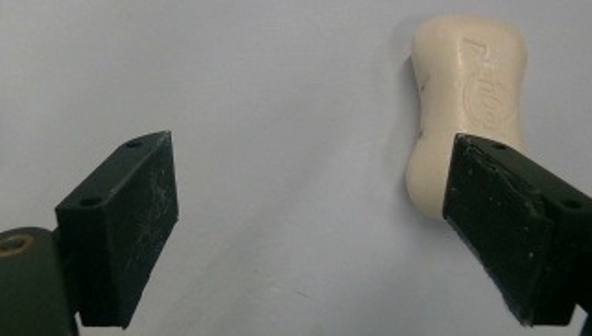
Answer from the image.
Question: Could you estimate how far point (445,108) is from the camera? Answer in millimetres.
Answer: About 166 millimetres.

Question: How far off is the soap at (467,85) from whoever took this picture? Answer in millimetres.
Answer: About 164 millimetres.

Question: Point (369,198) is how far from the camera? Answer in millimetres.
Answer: About 182 millimetres.

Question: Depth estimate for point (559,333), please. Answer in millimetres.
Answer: About 175 millimetres.

